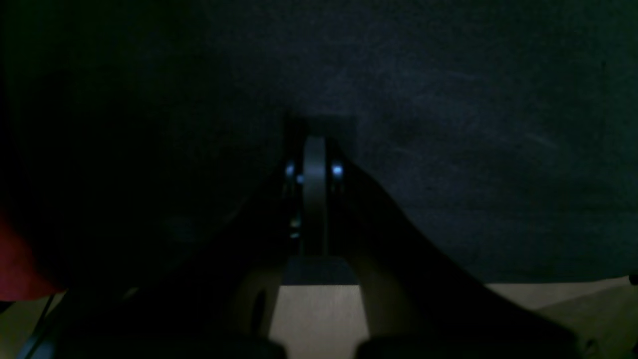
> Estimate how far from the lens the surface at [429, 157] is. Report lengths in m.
0.132 m
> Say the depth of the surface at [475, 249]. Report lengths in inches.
6.1 in
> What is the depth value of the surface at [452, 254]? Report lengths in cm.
15.5 cm
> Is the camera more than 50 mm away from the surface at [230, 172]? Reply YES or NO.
YES
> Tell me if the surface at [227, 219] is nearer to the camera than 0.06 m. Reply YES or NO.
NO
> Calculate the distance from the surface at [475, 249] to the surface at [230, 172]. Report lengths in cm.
14.0 cm
